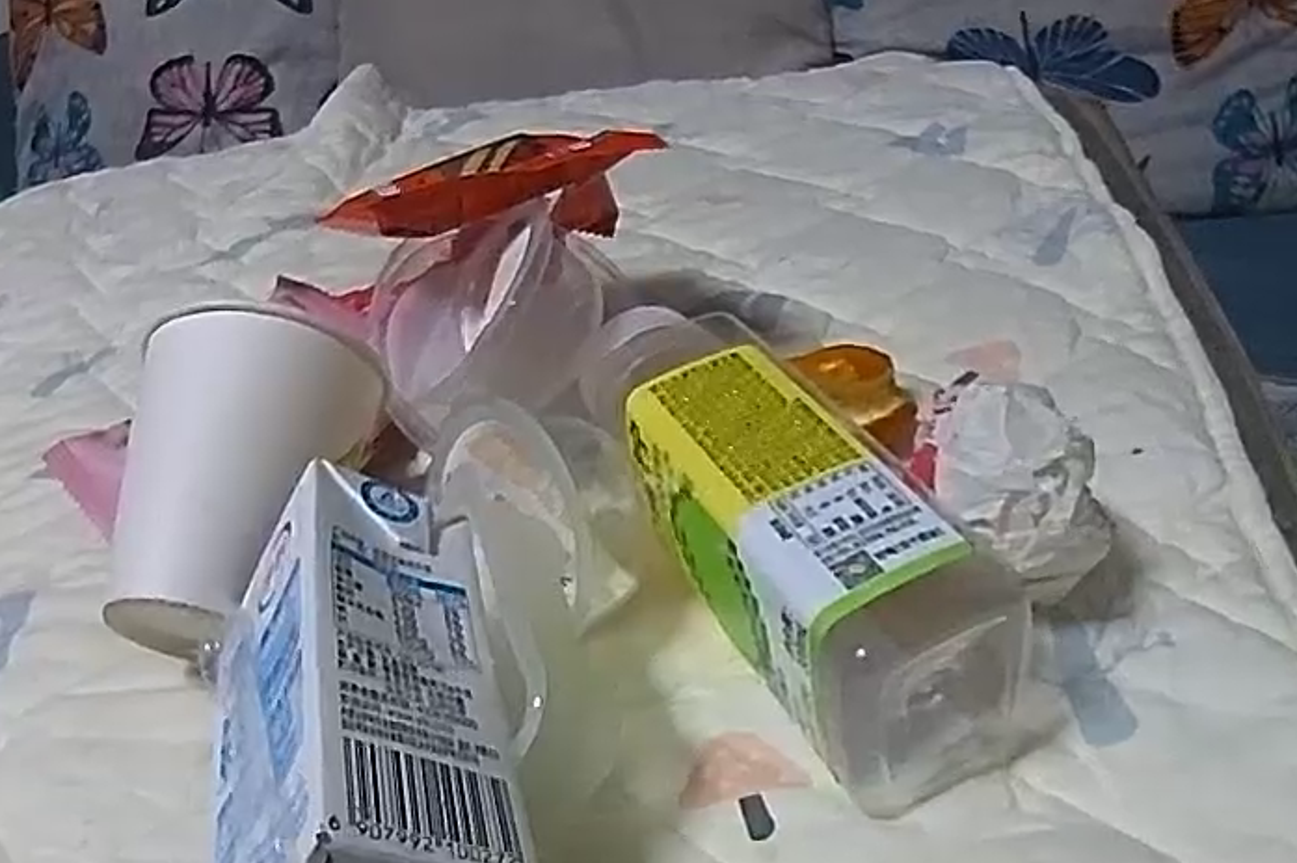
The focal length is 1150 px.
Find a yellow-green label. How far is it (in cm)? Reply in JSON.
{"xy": [817, 551], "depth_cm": 22.8}
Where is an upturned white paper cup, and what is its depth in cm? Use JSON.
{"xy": [226, 477], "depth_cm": 26.4}
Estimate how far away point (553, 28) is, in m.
1.135
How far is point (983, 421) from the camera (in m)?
0.249
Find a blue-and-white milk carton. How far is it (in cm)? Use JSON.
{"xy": [378, 733], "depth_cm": 18.4}
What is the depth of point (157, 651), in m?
0.302
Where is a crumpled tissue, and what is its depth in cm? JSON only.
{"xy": [1015, 477], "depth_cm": 24.5}
